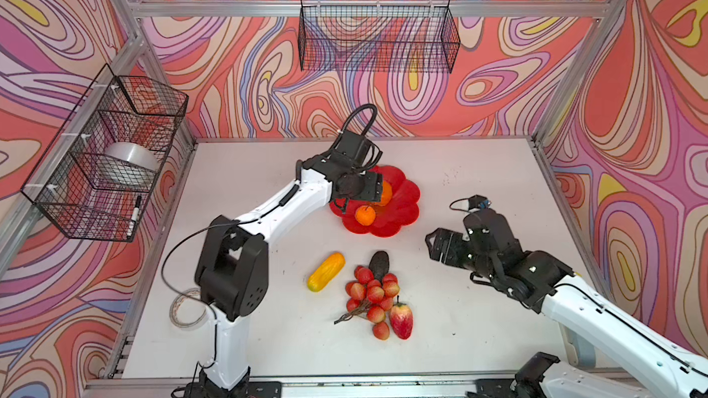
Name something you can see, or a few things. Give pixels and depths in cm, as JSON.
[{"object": "dark fake avocado", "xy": [379, 263], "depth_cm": 90.6}, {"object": "red fake strawberry", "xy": [401, 316], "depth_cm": 82.0}, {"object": "silver tape roll in basket", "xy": [124, 164], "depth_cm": 71.4}, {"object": "aluminium frame rail", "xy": [58, 153], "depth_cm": 68.7}, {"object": "aluminium frame back crossbar", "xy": [135, 8], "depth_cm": 90.7}, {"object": "red fake grape bunch", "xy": [368, 297], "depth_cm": 81.1}]
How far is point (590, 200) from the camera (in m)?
1.02
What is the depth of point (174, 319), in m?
0.84
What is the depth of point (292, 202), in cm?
58.2
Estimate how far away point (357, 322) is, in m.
0.83
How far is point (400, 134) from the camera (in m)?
1.27
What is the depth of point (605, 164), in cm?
95.9
